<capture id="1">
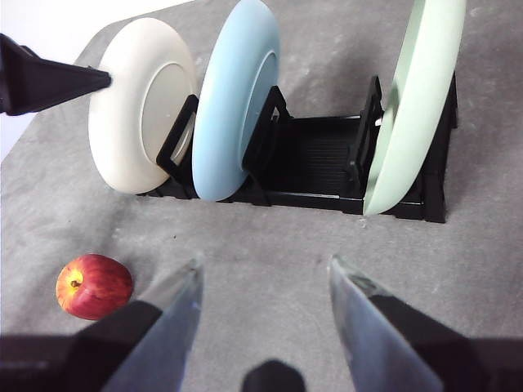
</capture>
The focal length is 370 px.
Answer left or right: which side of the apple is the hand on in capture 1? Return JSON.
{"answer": "right"}

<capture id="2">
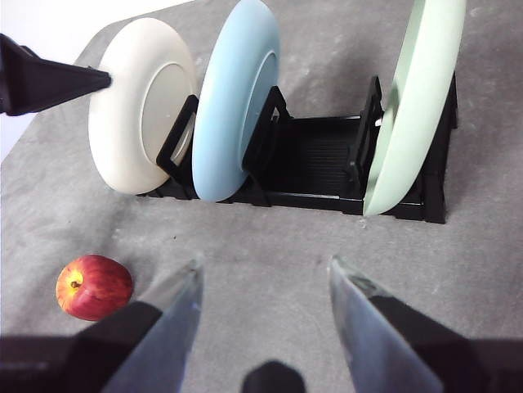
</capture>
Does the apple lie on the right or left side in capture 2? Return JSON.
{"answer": "left"}

